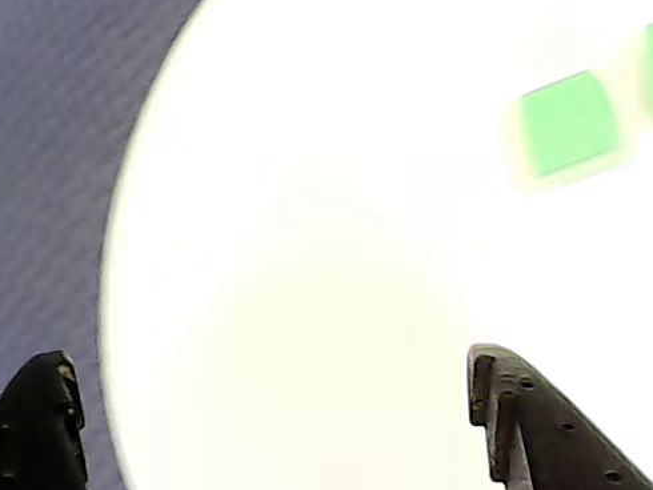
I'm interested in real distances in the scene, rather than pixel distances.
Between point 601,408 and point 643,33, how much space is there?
10.6cm

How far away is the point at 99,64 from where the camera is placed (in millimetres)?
270

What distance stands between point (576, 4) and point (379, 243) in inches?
3.68

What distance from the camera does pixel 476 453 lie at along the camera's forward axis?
202 mm

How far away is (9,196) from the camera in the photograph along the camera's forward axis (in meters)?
0.273

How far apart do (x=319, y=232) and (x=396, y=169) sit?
0.031 m

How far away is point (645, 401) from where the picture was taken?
17.9cm

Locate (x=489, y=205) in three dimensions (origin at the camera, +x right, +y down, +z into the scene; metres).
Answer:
(0.046, -0.011, 0.205)

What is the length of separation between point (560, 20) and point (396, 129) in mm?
61

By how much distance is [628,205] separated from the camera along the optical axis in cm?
18.5

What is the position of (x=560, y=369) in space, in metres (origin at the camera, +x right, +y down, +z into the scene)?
(0.064, 0.035, 0.192)

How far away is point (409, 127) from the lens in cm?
21.9

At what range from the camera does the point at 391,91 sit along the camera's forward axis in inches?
8.74

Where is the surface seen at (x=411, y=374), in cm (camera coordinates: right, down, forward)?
(2.5, 3.9, 21.4)

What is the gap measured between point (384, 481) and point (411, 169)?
96 mm

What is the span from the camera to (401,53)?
0.220 metres

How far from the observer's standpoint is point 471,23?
210 mm

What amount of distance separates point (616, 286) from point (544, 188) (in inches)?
1.36
